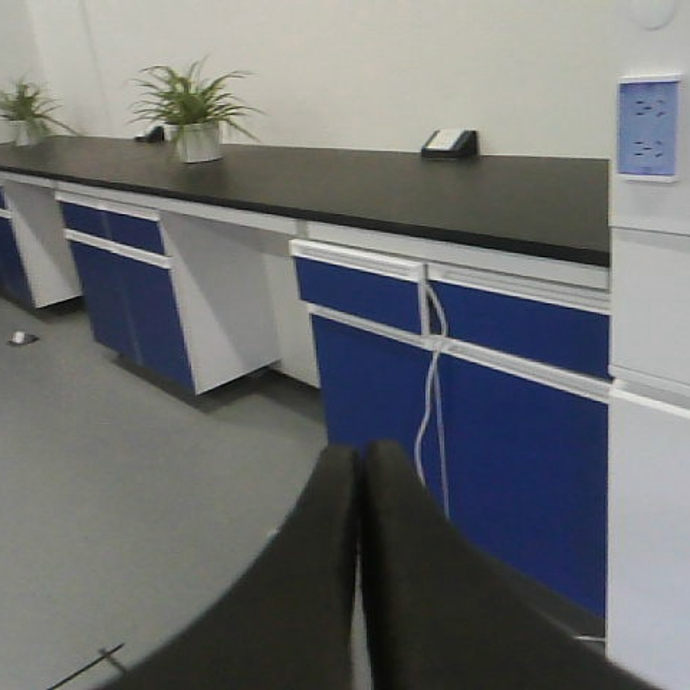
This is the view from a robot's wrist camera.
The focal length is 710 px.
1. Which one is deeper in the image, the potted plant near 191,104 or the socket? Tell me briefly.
The potted plant, it's more distant.
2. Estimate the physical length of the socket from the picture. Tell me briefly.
I make the socket about 0.11 metres.
